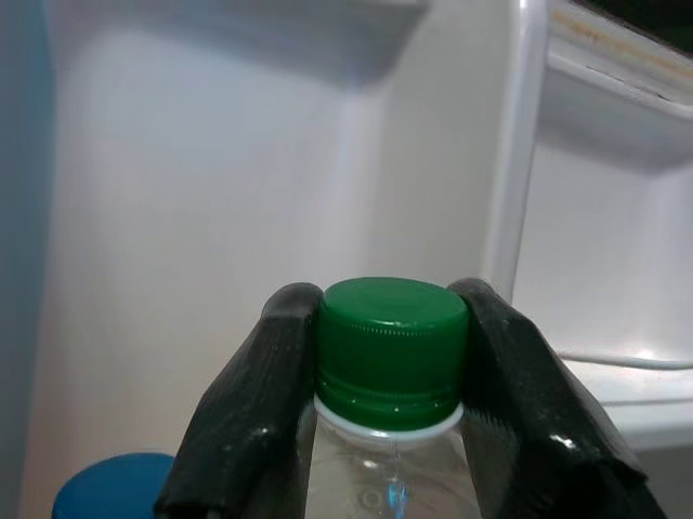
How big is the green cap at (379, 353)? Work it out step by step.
Actual size ≈ 2.5 cm
Edges: (318, 350), (463, 358)
Apparent size = √((463 − 318)² + (358 − 350)²) = 145 px
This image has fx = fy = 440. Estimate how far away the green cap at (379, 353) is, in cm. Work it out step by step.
Depth = focal length × actual size ÷ apparent size = 440 × 2.5 ÷ 145 = 7.6 cm
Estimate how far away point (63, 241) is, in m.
0.12
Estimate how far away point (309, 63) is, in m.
0.14
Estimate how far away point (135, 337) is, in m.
0.13
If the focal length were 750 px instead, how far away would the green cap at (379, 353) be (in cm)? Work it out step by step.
Depth = focal length × actual size ÷ apparent size = 750 × 2.5 ÷ 145 = 12.9 cm
